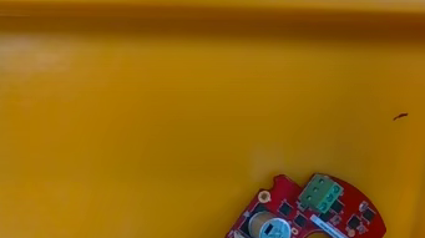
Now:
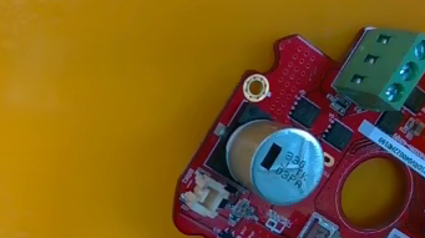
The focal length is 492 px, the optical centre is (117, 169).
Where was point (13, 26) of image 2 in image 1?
[159, 160]
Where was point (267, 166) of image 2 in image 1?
[266, 233]
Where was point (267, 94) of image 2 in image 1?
[269, 199]
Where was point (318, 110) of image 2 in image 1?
[291, 208]
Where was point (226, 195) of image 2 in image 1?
out of view
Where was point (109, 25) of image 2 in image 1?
[201, 163]
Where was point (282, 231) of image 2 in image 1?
out of view
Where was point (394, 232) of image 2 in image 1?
out of view
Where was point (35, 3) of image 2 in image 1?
[170, 151]
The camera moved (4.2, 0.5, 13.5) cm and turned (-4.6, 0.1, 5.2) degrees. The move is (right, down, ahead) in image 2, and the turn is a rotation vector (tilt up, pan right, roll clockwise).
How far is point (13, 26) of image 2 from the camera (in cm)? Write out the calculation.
In image 1: (159, 160)
Lens distortion: small
With the camera's turn undone = (159, 160) rotated by (4.6, -0.1, -5.2) degrees = (156, 117)
Shift in x = 156 - 13 = 143 px
Pixels from centre = 156 - 117 = 39 px
Depth = (focal length * move right - pixels from centre * move ahead) / shift = (492 * 4.2 - 39 * 13.5) / 143 = (2066.4 - 526.5) / 143 = 1539.9 / 143 = 10.8 cm
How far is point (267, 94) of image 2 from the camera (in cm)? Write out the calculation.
In image 1: (269, 199)
Lens distortion: small
With the camera's turn undone = (269, 199) rotated by (4.6, -0.1, -5.2) degrees = (268, 146)
Shift in y = 146 - 94 = 52 px
Pixels from centre = 146 - 169 = -23 px
Depth = (focal length * move down - pixels from centre * move ahead) / shift = (492 * 0.5 - (-23) * 13.5) / 52 = (246 - (-310.5)) / 52 = 556.5 / 52 = 10.7 cm
